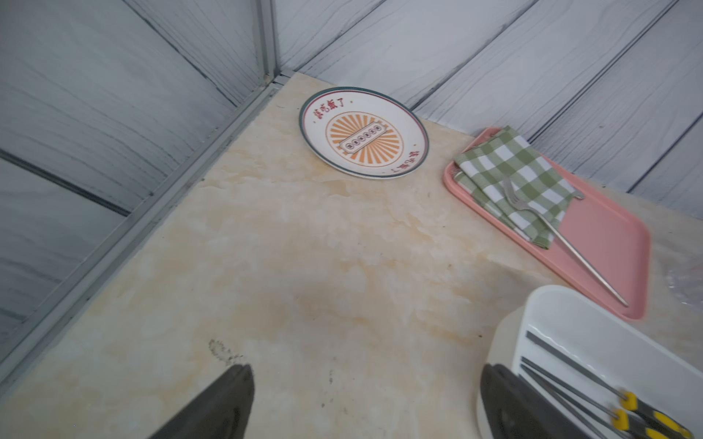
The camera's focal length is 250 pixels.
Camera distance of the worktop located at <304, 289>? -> It's about 25.2 cm away.
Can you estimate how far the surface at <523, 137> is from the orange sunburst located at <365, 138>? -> 29.4 cm or so.
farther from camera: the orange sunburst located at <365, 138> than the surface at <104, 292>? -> yep
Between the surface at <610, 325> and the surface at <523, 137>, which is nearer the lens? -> The surface at <610, 325> is nearer.
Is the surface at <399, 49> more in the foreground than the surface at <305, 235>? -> nope
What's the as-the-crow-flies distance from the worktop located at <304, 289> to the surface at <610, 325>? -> roughly 29.9 cm
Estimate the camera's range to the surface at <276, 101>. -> 40.5 cm, roughly.
